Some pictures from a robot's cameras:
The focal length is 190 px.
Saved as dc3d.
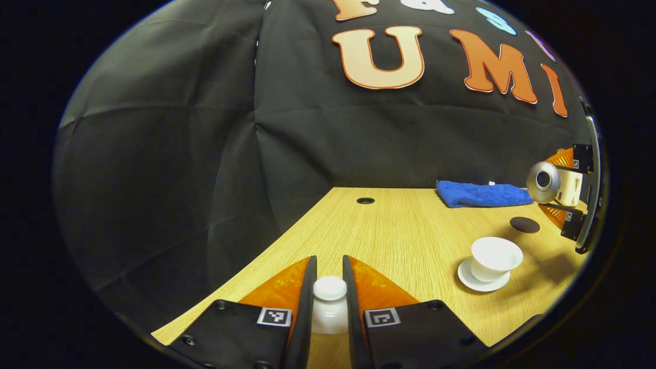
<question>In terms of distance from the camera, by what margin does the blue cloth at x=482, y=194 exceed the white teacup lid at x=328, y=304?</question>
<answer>33.0 centimeters</answer>
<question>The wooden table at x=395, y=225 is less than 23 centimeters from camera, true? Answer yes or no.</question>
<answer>No</answer>
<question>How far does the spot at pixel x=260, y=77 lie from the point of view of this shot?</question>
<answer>56.3 centimeters</answer>
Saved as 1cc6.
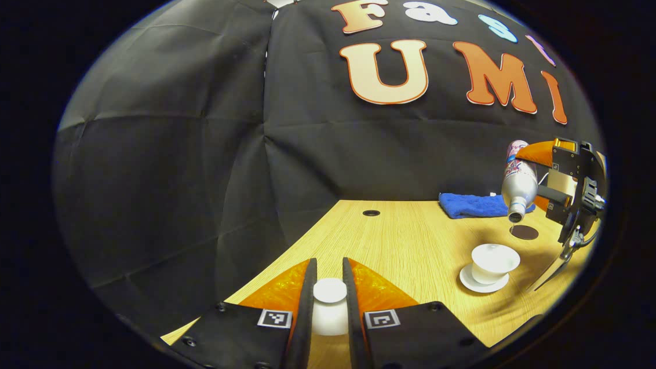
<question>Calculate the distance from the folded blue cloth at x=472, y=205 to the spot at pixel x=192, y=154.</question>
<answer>79.2 centimeters</answer>
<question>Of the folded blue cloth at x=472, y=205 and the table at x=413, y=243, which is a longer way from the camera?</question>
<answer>The folded blue cloth</answer>
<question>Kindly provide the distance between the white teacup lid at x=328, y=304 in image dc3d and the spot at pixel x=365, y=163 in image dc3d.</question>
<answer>58.4 centimeters</answer>
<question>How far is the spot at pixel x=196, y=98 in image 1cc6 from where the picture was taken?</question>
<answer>35.1 centimeters</answer>
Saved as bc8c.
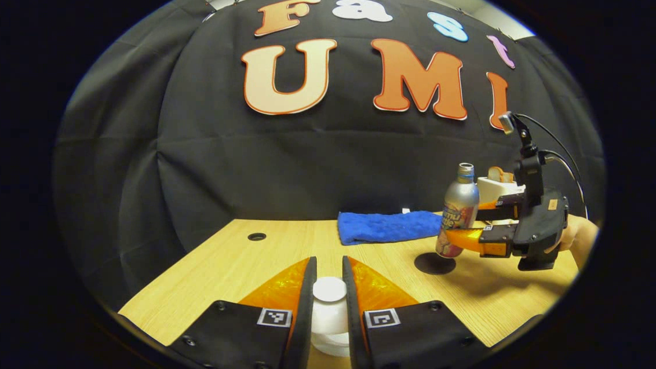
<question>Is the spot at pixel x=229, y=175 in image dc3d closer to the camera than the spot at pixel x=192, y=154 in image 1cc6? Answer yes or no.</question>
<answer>No</answer>
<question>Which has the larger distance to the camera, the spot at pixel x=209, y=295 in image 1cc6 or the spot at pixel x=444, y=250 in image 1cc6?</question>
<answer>The spot at pixel x=209, y=295 in image 1cc6</answer>
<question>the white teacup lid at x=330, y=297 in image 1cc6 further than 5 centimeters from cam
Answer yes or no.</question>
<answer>Yes</answer>
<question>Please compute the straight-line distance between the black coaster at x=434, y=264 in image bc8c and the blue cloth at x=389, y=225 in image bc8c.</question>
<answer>18.9 centimeters</answer>
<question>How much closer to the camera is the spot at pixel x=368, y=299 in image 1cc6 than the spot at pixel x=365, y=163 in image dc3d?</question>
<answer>55.1 centimeters</answer>
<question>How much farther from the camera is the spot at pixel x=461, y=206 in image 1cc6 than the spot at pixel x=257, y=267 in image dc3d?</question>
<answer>20.0 centimeters</answer>
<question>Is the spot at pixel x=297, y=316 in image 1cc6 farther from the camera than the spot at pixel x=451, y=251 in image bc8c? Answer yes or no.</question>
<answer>No</answer>
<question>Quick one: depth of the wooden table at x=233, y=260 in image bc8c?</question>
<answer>34.2 centimeters</answer>
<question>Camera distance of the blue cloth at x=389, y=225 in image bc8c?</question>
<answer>47.6 centimeters</answer>
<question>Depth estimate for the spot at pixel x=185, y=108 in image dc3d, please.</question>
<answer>33.9 centimeters</answer>
